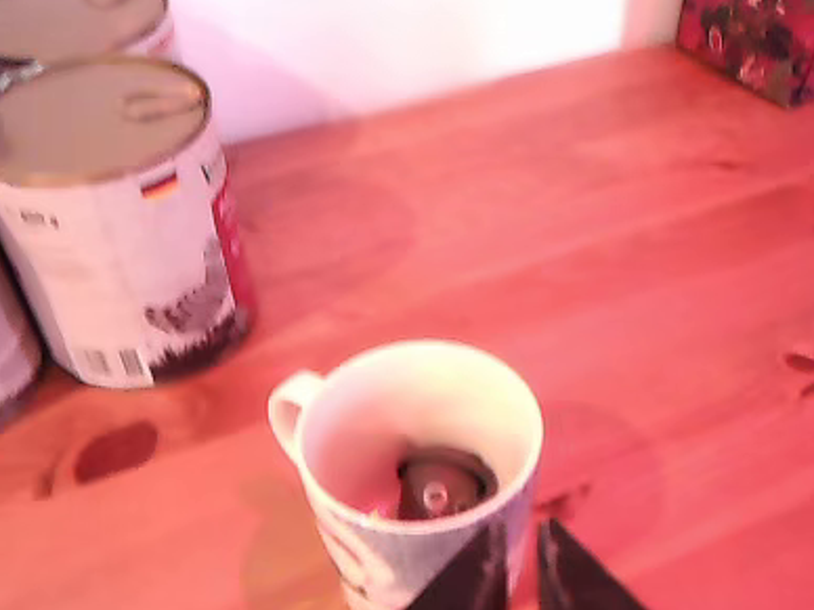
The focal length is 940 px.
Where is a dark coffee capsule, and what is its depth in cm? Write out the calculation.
Pixel: (443, 481)
Opposite edges: (401, 483), (496, 483)
Size in pixels = 496 - 401 = 95 px
Actual size ≈ 3.5 cm
Distance from the camera = focal length · actual size / size in pixels = 940 · 3.5 / 95 = 34.6 cm
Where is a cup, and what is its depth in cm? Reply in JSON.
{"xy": [345, 426], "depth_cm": 33.1}
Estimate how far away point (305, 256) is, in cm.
50.2
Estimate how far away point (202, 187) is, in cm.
38.8
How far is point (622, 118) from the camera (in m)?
0.605
